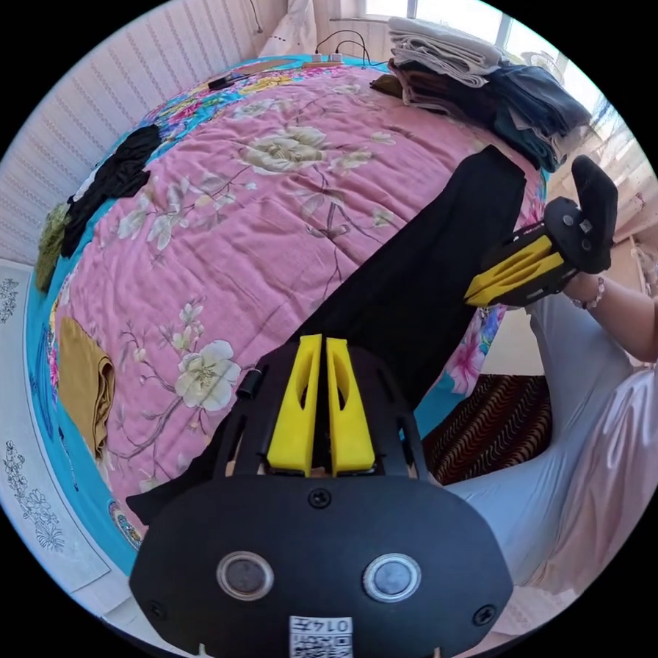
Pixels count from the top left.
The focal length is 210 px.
Along the viewing axis, the spot at pixel (477, 200) lies beyond the spot at pixel (186, 446) by 5.7 centimetres.
The spot at pixel (496, 401) is at a depth of 47.1 centimetres.
From the viewpoint of this photo, the spot at pixel (346, 238) is 30.6 centimetres away.
The spot at pixel (374, 179) lies at roughly 32.2 centimetres from the camera.
The camera sees the spot at pixel (252, 325) at a depth of 28.3 centimetres.
From the viewpoint of this photo, the spot at pixel (221, 302) is 29.0 centimetres away.
